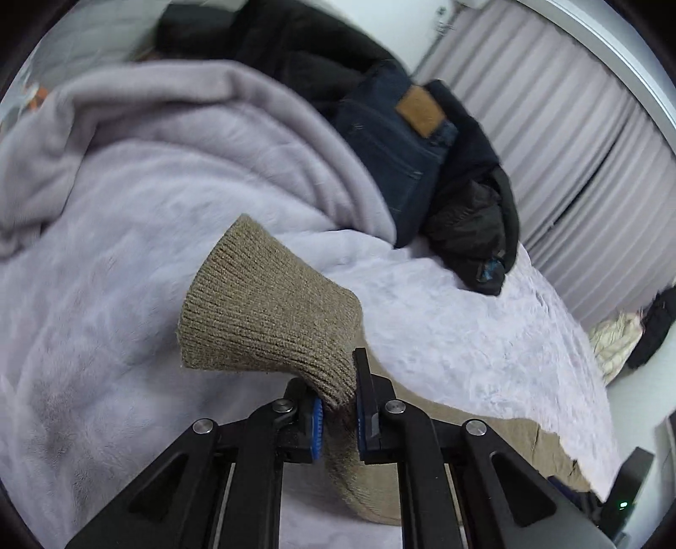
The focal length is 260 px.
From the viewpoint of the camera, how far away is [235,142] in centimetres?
21.8

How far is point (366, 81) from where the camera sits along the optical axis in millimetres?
286

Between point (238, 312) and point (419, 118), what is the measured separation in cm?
40.6

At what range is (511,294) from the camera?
26.18 inches

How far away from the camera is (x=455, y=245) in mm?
452

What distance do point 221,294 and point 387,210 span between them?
35.8 centimetres

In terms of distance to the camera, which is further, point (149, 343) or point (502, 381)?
point (502, 381)

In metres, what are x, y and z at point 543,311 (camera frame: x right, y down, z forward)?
(0.727, 0.085, 0.721)

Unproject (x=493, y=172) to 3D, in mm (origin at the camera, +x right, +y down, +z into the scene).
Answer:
(292, -221, 398)

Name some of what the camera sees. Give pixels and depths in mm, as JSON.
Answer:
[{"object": "black jacket", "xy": [478, 211], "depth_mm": 412}]

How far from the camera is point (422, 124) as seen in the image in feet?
1.13

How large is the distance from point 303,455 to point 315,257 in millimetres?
231

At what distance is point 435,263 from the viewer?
48.8 cm

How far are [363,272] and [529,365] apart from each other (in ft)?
1.32

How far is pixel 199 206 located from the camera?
183mm

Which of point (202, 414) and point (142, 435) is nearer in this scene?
point (142, 435)

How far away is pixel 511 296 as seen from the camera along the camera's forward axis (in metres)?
0.65

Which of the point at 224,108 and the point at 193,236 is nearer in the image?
the point at 193,236
